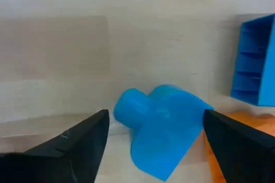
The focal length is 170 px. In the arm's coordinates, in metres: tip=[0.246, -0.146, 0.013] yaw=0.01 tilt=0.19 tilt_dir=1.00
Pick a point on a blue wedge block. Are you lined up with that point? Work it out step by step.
Blue wedge block: at (160, 128)
Spot straight below the gripper: (160, 117)
Error right in the image ≈ -0.001 m
Error up in the image ≈ -0.008 m
Image right, in the arm's axes = (cos(yaw), sin(yaw)) = (cos(0.01), sin(0.01)) = (1.000, 0.010)
Image up, in the arm's axes = (-sin(yaw), cos(yaw)) = (-0.010, 1.000)
Move = error right × image right + error up × image up = -0.001 × (1.000, 0.010) + (-0.008) × (-0.010, 1.000) = (-0.001, -0.008) m
Goal = tip + move = (0.246, -0.146) + (-0.001, -0.008) = (0.245, -0.154) m
Distance to move = √((-0.001)² + (-0.008)²) = 0.008 m
Lined up (within 0.02 m)? 0.008 < 0.02, so yes
